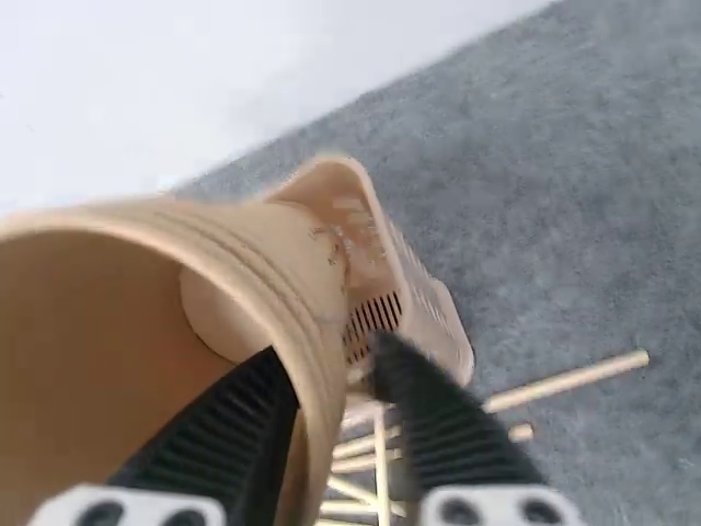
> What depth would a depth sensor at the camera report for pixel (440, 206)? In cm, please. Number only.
32.9
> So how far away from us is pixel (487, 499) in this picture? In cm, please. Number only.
7.8
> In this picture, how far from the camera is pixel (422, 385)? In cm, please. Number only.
10.8
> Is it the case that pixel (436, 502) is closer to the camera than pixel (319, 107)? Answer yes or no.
yes
